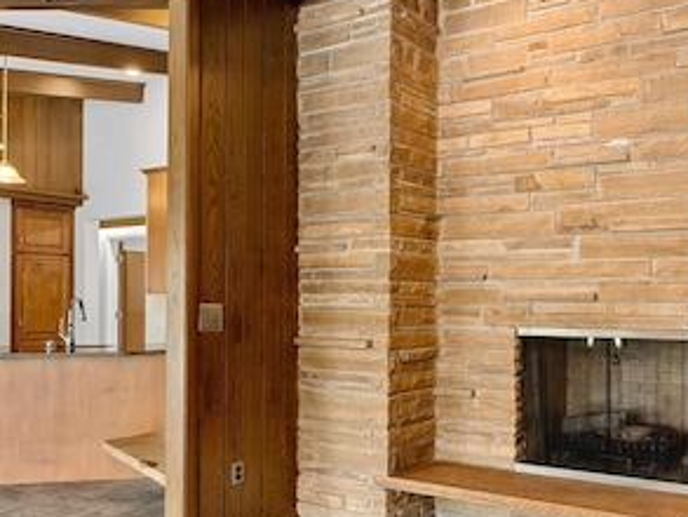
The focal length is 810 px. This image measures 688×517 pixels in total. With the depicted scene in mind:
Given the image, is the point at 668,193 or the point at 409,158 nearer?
the point at 668,193

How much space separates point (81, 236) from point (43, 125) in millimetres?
1041

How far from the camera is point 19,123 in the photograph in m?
7.81

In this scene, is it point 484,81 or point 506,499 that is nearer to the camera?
point 506,499

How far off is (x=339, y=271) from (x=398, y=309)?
0.36 metres

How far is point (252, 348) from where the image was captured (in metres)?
3.92

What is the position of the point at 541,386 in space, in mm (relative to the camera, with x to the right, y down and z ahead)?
(932, 605, 3712)

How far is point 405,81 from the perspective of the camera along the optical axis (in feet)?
12.8

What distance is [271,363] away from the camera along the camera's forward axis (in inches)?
158

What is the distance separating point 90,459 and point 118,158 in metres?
3.27

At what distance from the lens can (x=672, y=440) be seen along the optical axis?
3278 millimetres

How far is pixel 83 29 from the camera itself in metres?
5.53

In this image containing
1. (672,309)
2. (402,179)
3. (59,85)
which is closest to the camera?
(672,309)

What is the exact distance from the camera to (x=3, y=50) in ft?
17.8

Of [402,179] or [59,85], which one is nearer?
[402,179]

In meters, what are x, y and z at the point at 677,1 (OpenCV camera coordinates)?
(1.41, -1.09, 3.28)

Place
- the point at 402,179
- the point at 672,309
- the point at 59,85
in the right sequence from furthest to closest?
the point at 59,85 → the point at 402,179 → the point at 672,309

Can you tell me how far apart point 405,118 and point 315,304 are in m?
1.00

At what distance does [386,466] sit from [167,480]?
940 mm

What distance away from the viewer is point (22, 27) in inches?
215

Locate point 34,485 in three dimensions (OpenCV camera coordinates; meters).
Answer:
(-1.86, 1.40, 5.37)

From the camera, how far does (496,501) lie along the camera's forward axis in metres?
3.30

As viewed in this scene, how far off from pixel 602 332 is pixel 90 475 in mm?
3548
